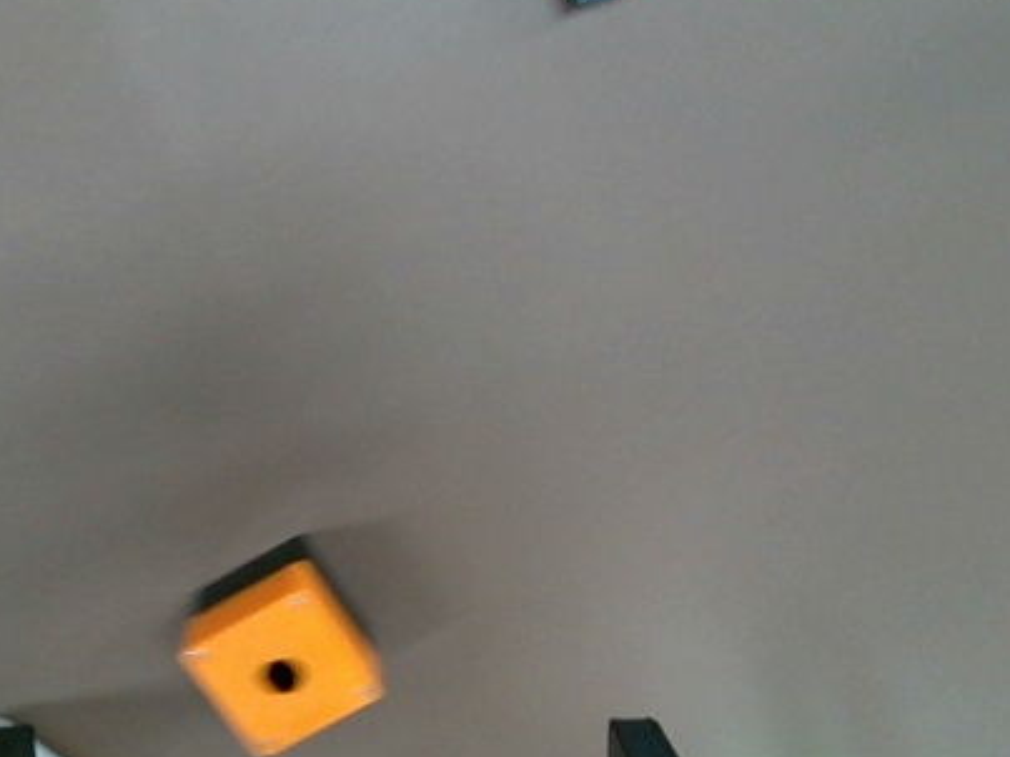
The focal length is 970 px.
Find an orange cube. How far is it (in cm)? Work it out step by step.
Pixel: (284, 655)
Edges: (235, 588), (324, 727)
Apparent size = √((324 − 235)² + (727 − 588)²) = 165 px
Actual size ≈ 8.7 cm
Distance = focal length × actual size / apparent size = 970 × 8.7 / 165 = 51.1 cm
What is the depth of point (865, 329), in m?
0.528
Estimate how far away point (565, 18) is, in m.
0.464
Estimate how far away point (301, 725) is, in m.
0.510
